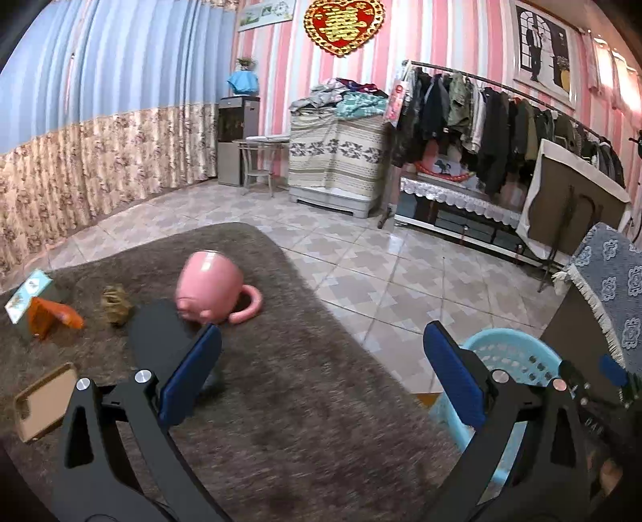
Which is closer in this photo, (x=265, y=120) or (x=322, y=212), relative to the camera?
(x=322, y=212)

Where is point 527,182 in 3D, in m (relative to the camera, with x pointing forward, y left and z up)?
(1.446, -1.704, 0.604)

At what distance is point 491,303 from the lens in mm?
1132

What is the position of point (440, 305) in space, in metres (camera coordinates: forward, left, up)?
(1.105, -0.593, -0.246)

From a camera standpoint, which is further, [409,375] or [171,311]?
[409,375]

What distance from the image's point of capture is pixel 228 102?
2152 mm

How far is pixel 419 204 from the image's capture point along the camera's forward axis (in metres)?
1.799

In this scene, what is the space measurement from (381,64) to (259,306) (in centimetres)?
234.5

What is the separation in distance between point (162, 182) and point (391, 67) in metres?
2.505

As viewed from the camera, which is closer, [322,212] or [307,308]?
[307,308]

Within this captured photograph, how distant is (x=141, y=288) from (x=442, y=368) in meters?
0.378

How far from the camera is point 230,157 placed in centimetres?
242.2

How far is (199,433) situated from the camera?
6.17 inches

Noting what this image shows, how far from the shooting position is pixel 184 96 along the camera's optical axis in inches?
74.29

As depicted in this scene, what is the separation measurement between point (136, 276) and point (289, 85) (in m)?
2.555

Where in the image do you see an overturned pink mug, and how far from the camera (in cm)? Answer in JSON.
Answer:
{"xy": [212, 287], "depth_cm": 25.4}

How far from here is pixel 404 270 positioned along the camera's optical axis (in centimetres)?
136.1

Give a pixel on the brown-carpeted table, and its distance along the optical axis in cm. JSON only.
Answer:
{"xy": [304, 385], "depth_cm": 21.8}

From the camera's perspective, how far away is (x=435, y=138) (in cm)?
143.9

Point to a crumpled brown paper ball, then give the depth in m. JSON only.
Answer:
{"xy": [116, 305], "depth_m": 0.222}

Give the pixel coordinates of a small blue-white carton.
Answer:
(28, 295)

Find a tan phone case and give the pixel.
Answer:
(44, 401)

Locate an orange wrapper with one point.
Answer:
(51, 315)
